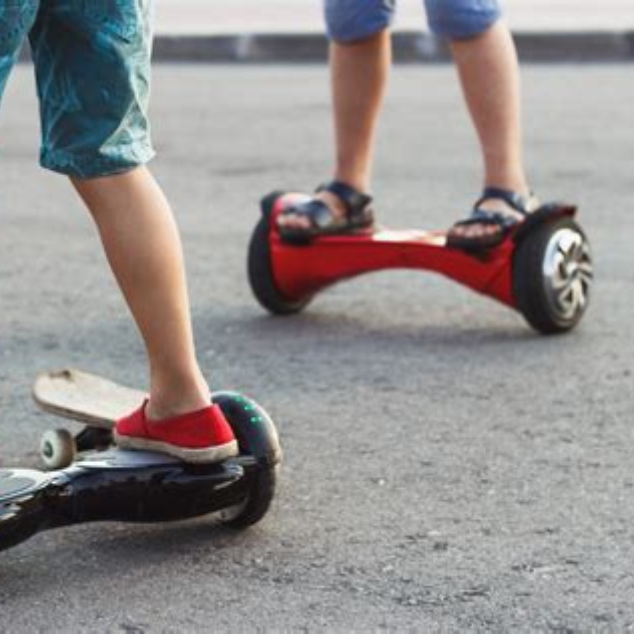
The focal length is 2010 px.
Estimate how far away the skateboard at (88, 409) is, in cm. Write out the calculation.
Opposite edges: (31, 395), (147, 395)
Real size: about 20.9 cm
Size in pixels = 147 - 31 = 116 px
Depth = focal length * real size / size in pixels = 2010 * 20.9 / 116 = 362.1 cm
